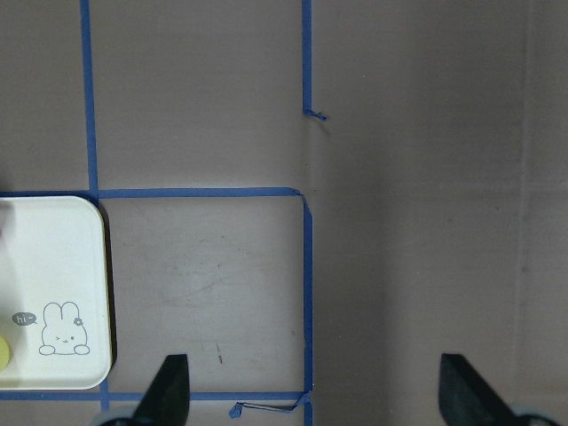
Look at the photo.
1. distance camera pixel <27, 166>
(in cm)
~45.7 centimeters
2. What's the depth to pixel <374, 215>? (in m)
~0.461 meters
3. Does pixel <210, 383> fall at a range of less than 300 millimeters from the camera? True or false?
False
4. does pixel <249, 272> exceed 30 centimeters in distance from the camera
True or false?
True
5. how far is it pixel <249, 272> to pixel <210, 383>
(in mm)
~141 millimeters
